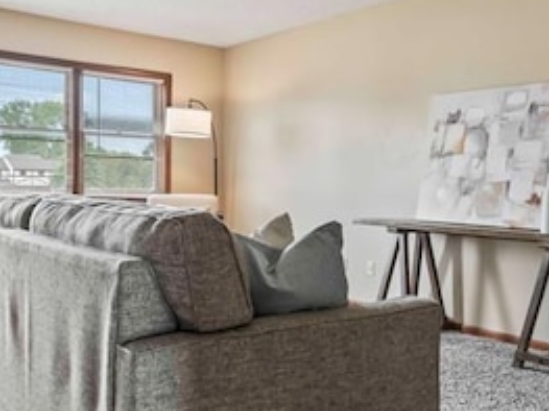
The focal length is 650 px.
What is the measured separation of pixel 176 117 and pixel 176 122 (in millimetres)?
39

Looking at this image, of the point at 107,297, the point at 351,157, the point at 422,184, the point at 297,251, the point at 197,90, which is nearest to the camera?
the point at 107,297

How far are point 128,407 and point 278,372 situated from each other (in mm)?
393

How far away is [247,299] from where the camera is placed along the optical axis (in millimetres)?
1733

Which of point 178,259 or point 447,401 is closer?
point 178,259

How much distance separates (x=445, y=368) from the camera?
3529 mm

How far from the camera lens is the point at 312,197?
579 cm

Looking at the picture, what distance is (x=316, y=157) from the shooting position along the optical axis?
18.8 feet

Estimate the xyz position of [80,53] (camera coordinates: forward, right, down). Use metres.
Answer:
(6.03, -1.76, -1.41)

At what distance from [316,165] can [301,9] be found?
1.36m

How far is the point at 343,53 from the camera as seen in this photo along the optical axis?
17.8 feet

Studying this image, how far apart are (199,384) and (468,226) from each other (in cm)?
269

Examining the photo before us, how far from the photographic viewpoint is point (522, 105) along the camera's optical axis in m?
3.94

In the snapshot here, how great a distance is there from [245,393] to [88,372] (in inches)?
15.2

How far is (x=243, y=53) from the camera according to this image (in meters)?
6.65

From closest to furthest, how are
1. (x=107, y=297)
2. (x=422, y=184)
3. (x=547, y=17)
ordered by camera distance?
(x=107, y=297) < (x=547, y=17) < (x=422, y=184)

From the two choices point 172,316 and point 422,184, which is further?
point 422,184

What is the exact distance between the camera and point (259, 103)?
6.40 metres

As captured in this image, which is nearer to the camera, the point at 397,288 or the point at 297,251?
the point at 297,251

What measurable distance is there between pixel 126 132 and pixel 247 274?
16.2ft

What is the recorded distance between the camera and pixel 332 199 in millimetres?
5577

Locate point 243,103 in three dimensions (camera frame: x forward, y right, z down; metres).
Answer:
(6.66, -0.31, -1.06)

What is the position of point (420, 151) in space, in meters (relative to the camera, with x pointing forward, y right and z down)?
(4.72, 1.09, -0.41)
